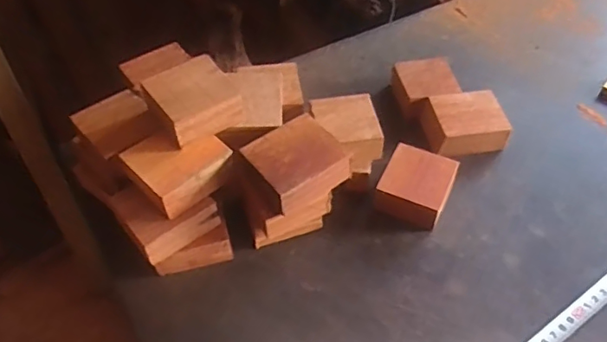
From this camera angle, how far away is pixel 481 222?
444mm

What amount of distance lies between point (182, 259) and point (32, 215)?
1.100 meters

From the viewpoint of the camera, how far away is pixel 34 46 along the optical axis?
50.16 inches

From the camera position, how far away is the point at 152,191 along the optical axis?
0.377 m

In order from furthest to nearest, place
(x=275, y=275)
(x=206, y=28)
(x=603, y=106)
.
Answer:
(x=206, y=28), (x=603, y=106), (x=275, y=275)

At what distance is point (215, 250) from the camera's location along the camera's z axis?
0.419 meters

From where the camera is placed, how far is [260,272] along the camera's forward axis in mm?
429

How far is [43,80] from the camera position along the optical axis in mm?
1310

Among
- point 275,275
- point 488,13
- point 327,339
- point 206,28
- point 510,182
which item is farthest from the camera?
point 206,28

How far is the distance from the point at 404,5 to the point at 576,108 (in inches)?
12.66

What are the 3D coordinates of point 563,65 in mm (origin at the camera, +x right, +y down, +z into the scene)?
(286, -117, 578)

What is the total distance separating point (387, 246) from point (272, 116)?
141 mm

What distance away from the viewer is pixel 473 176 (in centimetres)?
48.0

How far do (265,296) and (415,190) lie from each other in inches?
5.80

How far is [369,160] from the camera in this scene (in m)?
0.449

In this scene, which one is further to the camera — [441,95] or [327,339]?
[441,95]

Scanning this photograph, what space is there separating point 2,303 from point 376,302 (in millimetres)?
1220

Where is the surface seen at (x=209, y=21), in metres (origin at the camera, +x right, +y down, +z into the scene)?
(-0.229, -0.365, 1.335)

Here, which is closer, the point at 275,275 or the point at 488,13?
the point at 275,275

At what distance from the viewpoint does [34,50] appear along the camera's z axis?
1278 millimetres

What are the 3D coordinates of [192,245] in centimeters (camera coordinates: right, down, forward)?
(-8.4, 5.7, 41.6)

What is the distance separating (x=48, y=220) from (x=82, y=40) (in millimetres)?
447
